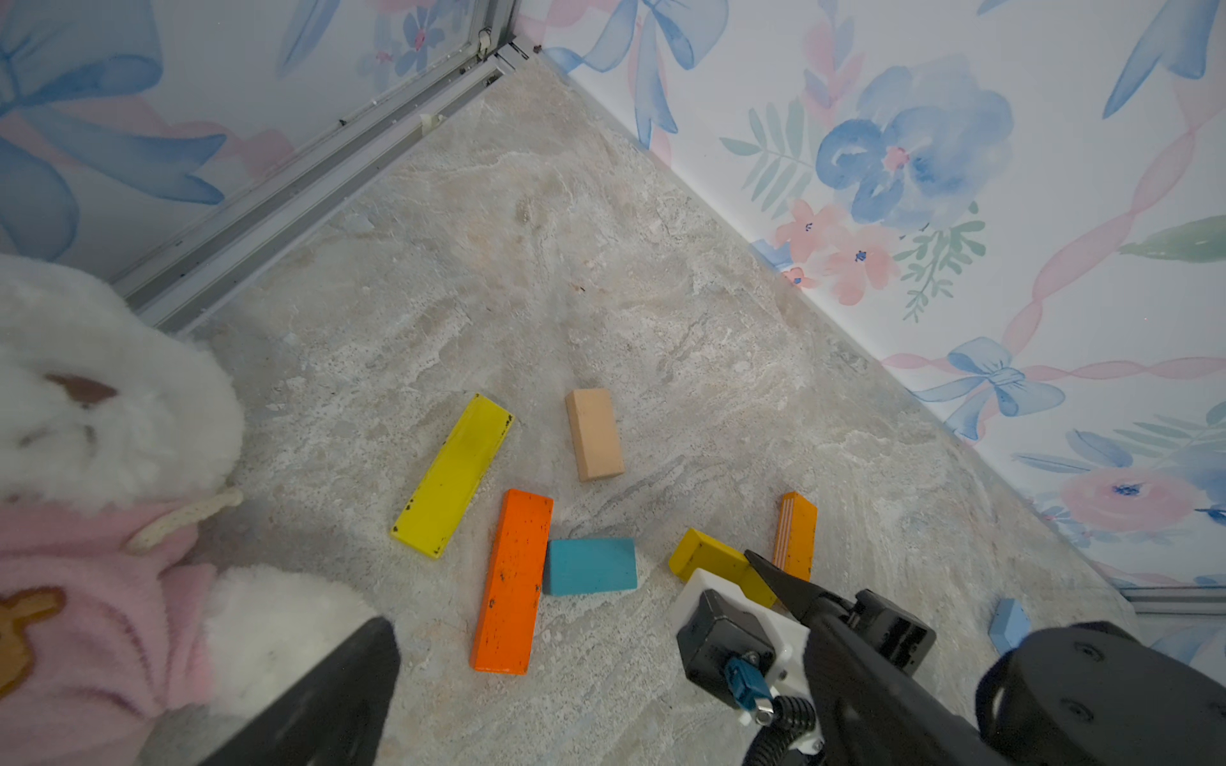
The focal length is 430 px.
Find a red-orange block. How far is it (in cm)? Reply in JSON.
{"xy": [521, 544], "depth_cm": 25.0}
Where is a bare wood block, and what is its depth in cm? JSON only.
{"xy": [589, 403], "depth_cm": 30.1}
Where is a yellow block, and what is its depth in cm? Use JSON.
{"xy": [436, 506], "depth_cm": 23.5}
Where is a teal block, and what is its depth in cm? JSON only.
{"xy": [585, 565], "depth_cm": 26.3}
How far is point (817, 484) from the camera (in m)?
0.404
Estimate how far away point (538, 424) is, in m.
0.293
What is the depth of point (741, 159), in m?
0.457
